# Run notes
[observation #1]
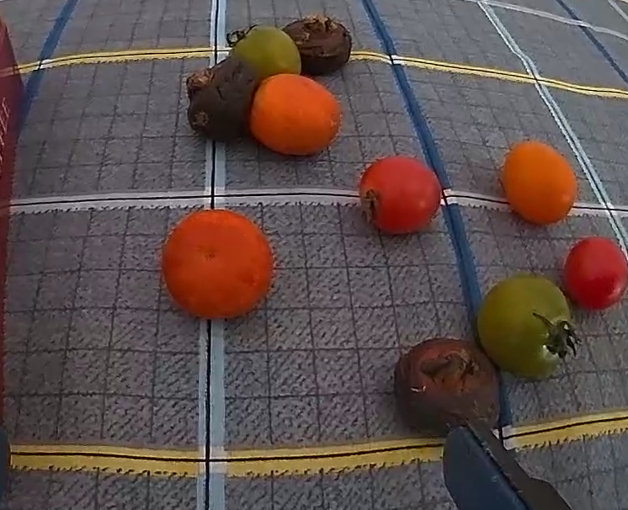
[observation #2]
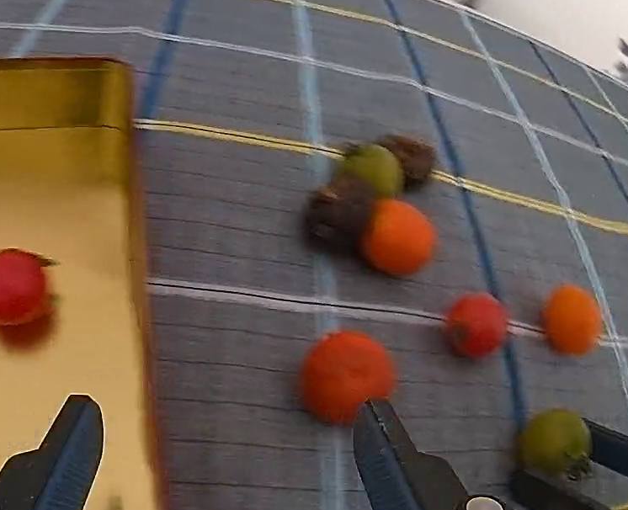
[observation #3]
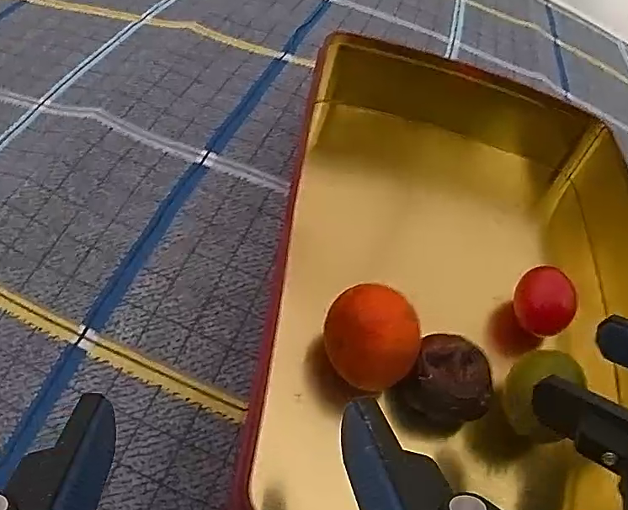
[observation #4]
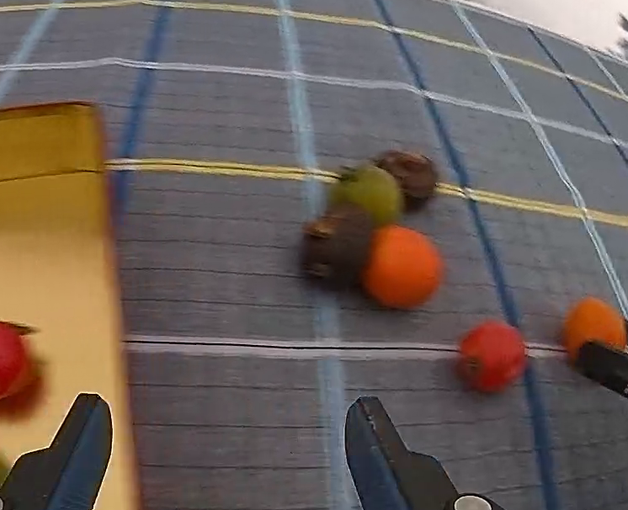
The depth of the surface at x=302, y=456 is 0.19 m.
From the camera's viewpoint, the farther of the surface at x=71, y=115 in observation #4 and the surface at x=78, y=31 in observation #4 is the surface at x=78, y=31 in observation #4.
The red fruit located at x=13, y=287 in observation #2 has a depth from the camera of 0.17 m.
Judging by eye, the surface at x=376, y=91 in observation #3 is 0.28 m from the camera.
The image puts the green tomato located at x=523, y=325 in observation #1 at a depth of 0.16 m.
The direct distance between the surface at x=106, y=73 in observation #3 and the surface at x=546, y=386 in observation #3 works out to 0.27 m.
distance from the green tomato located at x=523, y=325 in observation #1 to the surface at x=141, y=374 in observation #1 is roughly 0.13 m
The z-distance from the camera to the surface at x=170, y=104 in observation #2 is 0.30 m.
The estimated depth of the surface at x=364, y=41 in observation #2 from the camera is 0.43 m.
